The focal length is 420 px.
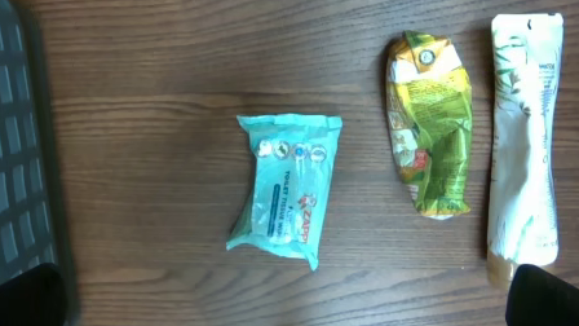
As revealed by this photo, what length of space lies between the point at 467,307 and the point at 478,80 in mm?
201

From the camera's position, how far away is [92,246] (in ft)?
1.306

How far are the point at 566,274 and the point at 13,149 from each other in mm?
460

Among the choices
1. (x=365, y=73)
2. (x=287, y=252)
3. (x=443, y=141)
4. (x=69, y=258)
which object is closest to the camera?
(x=443, y=141)

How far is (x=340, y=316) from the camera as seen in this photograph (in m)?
0.397

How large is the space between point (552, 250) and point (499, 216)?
0.043m

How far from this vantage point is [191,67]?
13.92 inches

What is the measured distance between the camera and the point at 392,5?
0.332 meters

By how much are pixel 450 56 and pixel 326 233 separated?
18.2 centimetres

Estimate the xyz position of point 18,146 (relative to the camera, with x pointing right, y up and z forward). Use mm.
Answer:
(-200, 12, 302)

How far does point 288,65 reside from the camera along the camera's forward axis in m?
0.348

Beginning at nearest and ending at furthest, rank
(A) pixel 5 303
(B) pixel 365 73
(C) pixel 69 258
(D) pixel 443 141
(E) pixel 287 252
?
(A) pixel 5 303 < (D) pixel 443 141 < (B) pixel 365 73 < (E) pixel 287 252 < (C) pixel 69 258

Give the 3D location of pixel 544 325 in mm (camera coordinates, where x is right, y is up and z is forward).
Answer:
(49, -31, 84)

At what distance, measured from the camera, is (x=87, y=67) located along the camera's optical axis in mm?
359

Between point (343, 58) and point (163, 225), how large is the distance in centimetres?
22.0

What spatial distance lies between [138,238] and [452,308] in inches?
11.58

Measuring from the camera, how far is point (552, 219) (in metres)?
0.316

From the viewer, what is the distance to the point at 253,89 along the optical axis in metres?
0.354

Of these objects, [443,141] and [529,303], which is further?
[443,141]

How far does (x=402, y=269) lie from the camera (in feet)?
1.254

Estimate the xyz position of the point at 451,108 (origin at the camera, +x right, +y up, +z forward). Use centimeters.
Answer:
(11.4, 3.9, 29.7)

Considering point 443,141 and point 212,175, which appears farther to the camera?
point 212,175

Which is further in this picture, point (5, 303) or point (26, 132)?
point (26, 132)
